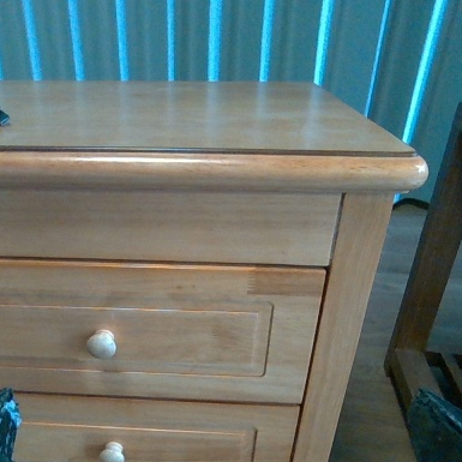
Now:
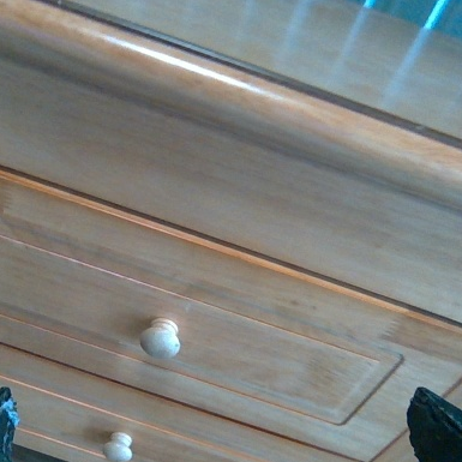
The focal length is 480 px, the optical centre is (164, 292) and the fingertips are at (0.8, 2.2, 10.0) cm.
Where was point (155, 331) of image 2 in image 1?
[93, 338]
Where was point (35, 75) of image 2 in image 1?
out of view
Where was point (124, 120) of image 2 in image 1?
[24, 202]
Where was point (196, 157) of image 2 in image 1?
[74, 210]
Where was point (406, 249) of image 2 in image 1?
[228, 225]
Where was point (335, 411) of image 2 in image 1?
[252, 364]
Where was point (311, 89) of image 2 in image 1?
[118, 148]
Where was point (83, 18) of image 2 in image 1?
out of view
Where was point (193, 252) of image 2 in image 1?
[98, 273]
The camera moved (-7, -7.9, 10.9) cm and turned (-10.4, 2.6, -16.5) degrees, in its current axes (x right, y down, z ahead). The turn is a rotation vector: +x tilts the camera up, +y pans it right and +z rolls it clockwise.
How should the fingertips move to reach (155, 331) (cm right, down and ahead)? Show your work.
Same point in image 1: (93, 338)
Lens distortion: small
Without the rotation = (93, 338) rotated by (10.4, -2.6, 16.5) degrees = (73, 226)
Shift in y = 226 - 331 = -105 px
Pixels from centre = 226 - 292 = -66 px
Depth = (focal length * move down - pixels from centre * move ahead) / shift = (480 * (-7.9) - (-66) * 10.9) / (-105) = (-3792 - (-719.4)) / (-105) = -3072.6 / (-105) = 29.3 cm
Right of the camera = (x - centre x) * depth / focal length = (155 - 164) * 29.3 / 480 = -0.5 cm
Down from the camera = (y - centre y) * depth / focal length = (331 - 292) * 29.3 / 480 = 2.4 cm
From the fingertips = (right, down, depth) - fingertips = (-0.5, 2.4, 29.3) - (0.8, 2.2, 10.0) = (-1.3, 0.2, 19.3) cm
Would closing now pinch that exact spot? no
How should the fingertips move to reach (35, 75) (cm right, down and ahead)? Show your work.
Same point in image 1: out of view, so can't triangulate
Depth ~ 21.8 cm
Right of the camera ~ -5.9 cm
Down from the camera ~ -10.0 cm
From the fingertips = (right, down, depth) - fingertips = (-5.9, -10.0, 21.8) - (0.8, 2.2, 10.0) = (-6.7, -12.2, 11.8) cm
Would closing now pinch that exact spot? no
